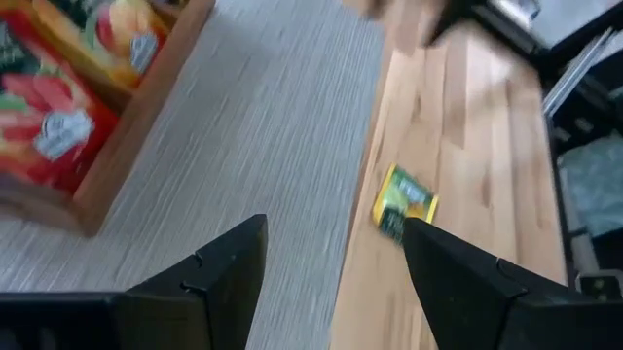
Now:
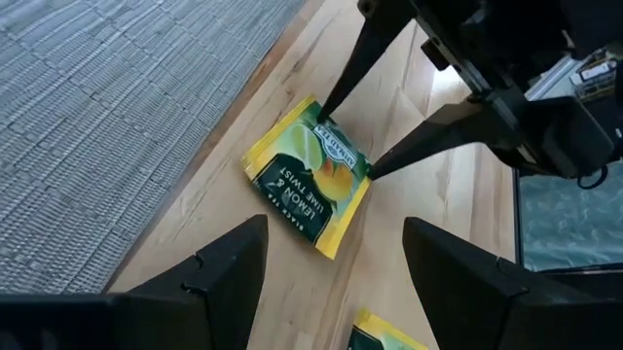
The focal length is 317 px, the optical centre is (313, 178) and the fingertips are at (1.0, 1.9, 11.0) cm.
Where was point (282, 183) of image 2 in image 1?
[392, 221]
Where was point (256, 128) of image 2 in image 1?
[370, 199]
